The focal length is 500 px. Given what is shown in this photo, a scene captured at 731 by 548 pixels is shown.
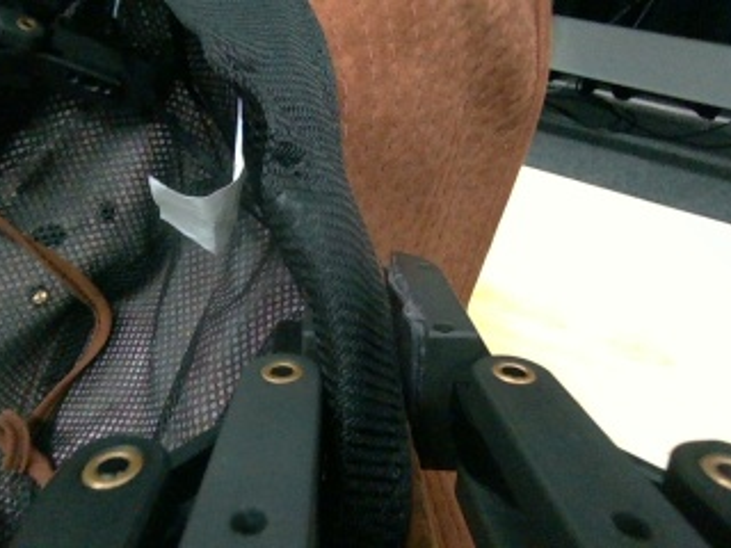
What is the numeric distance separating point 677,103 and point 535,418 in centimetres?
226.8

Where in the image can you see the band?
(316, 195)

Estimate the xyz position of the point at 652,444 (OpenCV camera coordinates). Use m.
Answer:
(0.164, 0.098, 0.302)

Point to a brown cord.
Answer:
[76, 279]

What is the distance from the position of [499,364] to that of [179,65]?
0.501 ft

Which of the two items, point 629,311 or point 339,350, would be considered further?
point 629,311

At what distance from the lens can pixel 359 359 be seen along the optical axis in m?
0.077

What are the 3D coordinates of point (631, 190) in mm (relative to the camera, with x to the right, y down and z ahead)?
(807, -256, 1593)

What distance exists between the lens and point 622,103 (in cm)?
199.6

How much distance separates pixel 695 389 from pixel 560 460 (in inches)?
13.29

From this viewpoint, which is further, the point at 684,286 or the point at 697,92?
the point at 697,92

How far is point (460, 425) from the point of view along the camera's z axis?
0.244 ft

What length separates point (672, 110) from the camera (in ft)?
6.422

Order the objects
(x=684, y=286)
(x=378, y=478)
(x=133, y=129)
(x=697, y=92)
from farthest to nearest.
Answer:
(x=697, y=92) > (x=684, y=286) > (x=133, y=129) > (x=378, y=478)

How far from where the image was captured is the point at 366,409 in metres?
0.075

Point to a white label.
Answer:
(202,211)

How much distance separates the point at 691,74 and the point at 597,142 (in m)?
0.350

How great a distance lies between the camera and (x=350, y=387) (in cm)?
7.5

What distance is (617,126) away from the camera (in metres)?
1.874

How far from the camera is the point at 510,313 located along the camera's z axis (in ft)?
1.202
